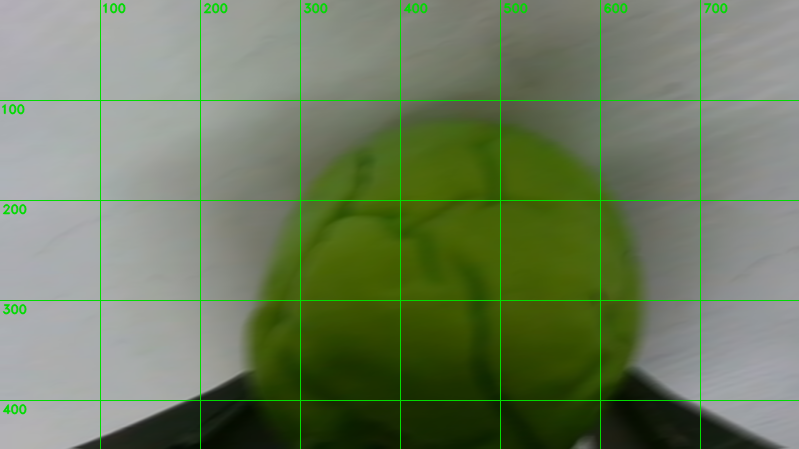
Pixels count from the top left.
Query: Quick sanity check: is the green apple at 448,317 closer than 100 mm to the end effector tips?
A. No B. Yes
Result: B. Yes
